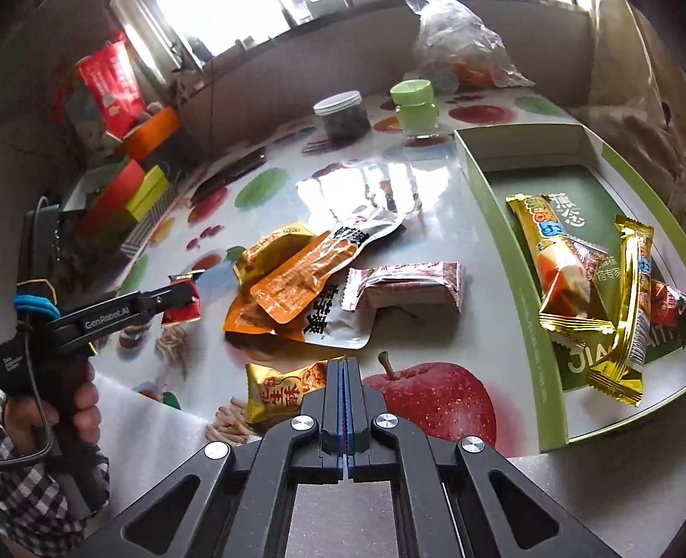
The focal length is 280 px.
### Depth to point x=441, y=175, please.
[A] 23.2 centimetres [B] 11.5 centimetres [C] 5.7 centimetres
A

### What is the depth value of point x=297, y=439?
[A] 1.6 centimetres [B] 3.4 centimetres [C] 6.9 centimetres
C

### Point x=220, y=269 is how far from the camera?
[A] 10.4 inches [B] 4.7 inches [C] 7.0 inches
A

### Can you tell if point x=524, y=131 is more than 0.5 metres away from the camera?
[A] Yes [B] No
B

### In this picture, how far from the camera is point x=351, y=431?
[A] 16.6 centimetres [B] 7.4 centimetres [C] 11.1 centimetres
B

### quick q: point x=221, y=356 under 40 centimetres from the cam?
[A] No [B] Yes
B

